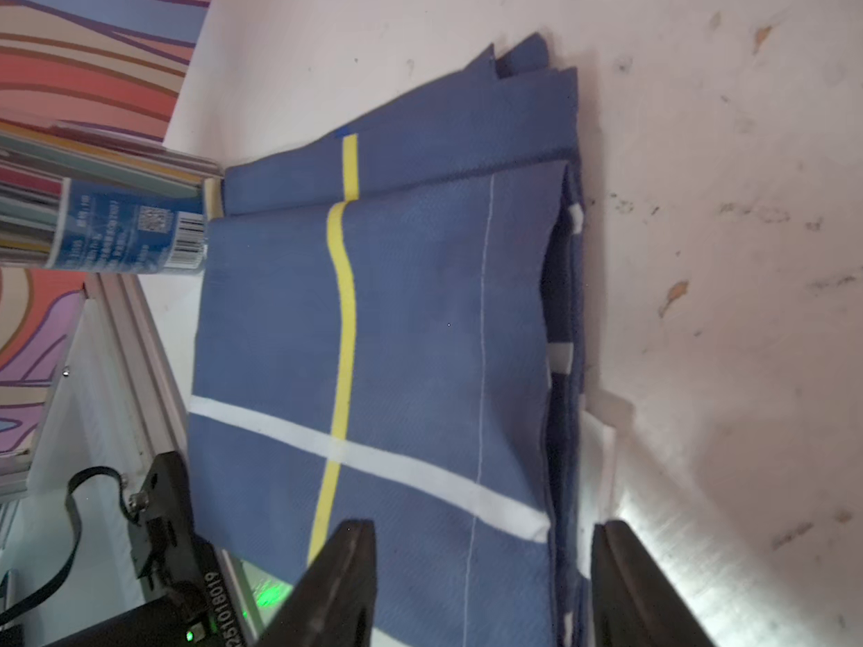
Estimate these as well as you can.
The left-right offset of the folded pillowcase located at <411, 337> with respect to the end effector is 3.1 centimetres left.
The forward distance from the fingertips along the approach axis to the folded pillowcase located at <411, 337> is 7.6 centimetres.
